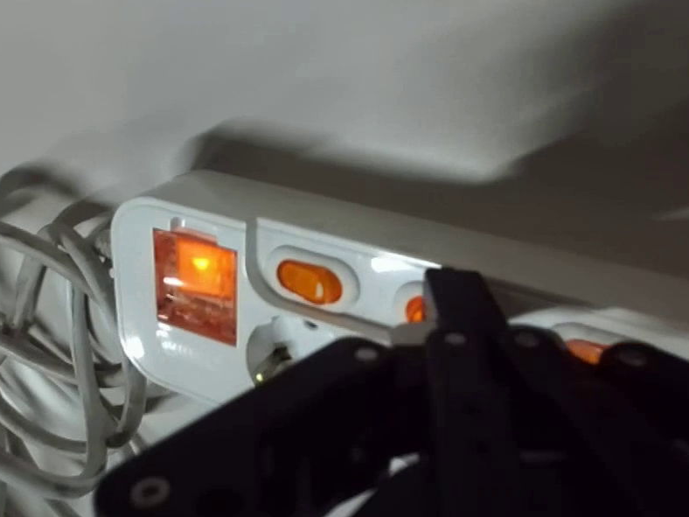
Input: Depth estimate for point column 351, row 200, please.
Output: 22.5 centimetres
Input: Give an estimate of the distance between point column 481, row 498 and point column 484, row 108.
Output: 14.1 centimetres
Input: Which one is deeper in the image, point column 484, row 108 or point column 178, row 107?
Output: Point column 178, row 107
